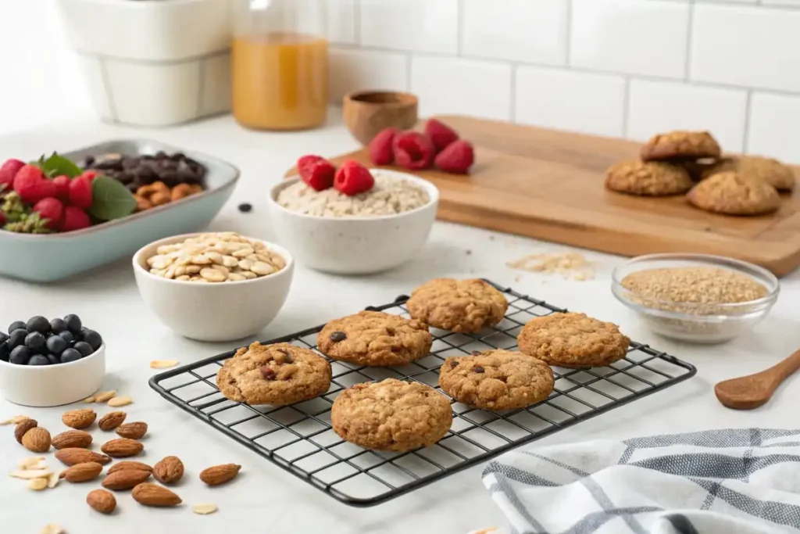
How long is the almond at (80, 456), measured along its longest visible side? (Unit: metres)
about 0.028 m
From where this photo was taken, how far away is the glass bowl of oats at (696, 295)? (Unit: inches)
about 38.8 in
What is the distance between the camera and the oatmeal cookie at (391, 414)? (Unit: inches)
about 32.8 in
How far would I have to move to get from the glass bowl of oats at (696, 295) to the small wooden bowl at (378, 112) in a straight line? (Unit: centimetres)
about 46.1 cm
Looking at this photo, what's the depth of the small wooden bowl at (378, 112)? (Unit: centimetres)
about 137.5 cm
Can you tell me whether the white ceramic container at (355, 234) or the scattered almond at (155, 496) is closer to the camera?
the scattered almond
